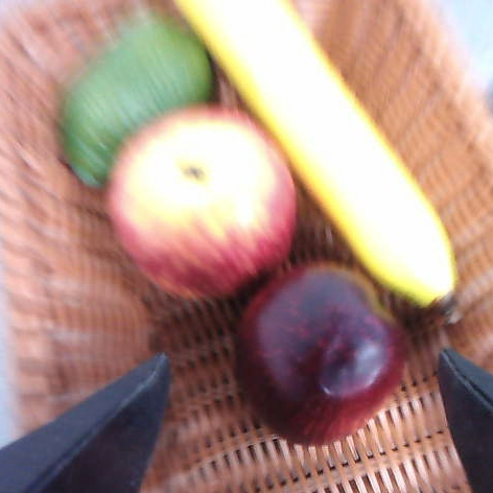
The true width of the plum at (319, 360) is 55 millimetres.
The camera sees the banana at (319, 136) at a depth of 197 millimetres.
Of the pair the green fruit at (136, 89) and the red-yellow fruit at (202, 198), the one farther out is the green fruit.
